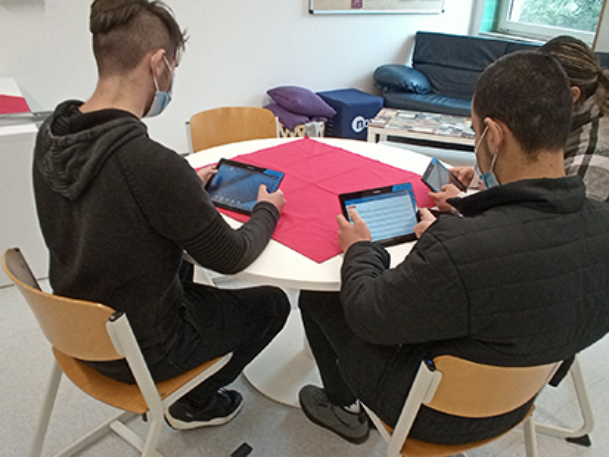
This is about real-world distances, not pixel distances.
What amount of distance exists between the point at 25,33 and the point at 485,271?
312cm

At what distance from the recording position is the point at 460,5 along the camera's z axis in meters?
4.92

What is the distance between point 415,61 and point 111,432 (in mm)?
3973

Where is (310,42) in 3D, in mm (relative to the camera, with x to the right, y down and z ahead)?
(46, -1404, 4137)

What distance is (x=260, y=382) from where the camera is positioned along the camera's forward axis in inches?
76.0

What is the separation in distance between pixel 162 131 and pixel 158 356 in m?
2.79

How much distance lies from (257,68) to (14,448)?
2.99 m

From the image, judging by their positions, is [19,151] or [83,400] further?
[19,151]

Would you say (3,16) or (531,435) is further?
(3,16)

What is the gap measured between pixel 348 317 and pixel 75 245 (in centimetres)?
60

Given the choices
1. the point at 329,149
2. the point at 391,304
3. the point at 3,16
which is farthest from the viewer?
the point at 3,16

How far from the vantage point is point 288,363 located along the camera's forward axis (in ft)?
6.63

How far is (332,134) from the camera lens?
415 cm

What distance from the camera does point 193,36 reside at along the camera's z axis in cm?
365

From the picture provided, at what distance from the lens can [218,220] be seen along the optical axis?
3.97 feet

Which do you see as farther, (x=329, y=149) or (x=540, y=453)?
(x=329, y=149)

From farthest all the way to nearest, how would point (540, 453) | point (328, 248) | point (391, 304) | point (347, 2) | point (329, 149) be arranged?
point (347, 2) > point (329, 149) > point (540, 453) > point (328, 248) > point (391, 304)

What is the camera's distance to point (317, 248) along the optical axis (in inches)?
54.3

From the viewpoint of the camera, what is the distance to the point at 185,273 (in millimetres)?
1796

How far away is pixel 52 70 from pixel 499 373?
3191 mm

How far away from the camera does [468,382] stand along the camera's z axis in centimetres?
101

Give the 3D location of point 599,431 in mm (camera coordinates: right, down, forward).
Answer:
(973, 669, 1783)

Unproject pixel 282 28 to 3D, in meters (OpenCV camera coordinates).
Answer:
(-0.16, -1.44, 3.97)
